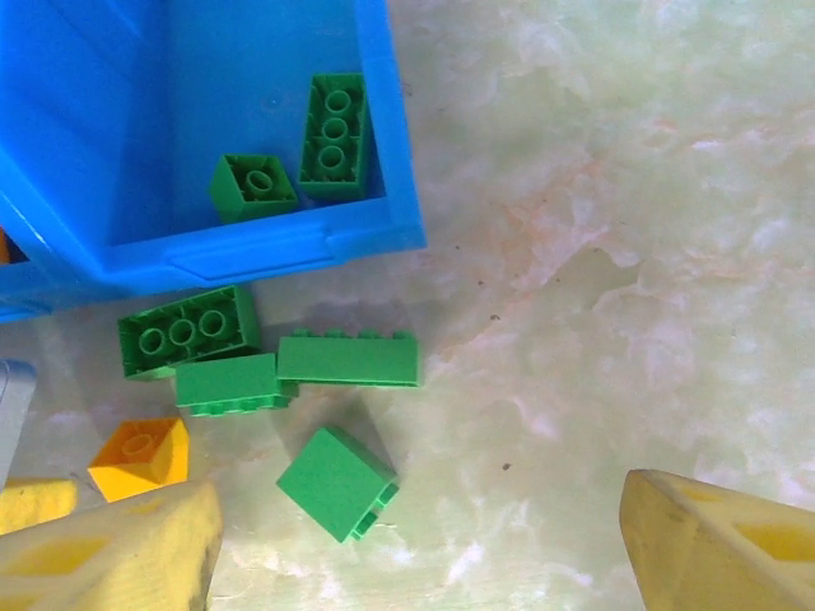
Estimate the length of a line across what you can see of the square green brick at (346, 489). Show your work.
True size ≈ 4.4 cm
Opposite edges: (301, 450), (377, 516)
Size in the image = √((377 − 301)² + (516 − 450)²) = 101 px
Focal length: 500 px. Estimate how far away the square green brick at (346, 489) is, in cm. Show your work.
Distance = focal length × true size ÷ size in the image = 500 × 4.4 ÷ 101 = 21.8 cm
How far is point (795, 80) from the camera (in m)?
0.26
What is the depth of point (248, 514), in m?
0.24
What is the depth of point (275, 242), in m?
0.21
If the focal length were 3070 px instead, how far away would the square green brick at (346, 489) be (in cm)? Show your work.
Distance = focal length × true size ÷ size in the image = 3070 × 4.4 ÷ 101 = 133.7 cm
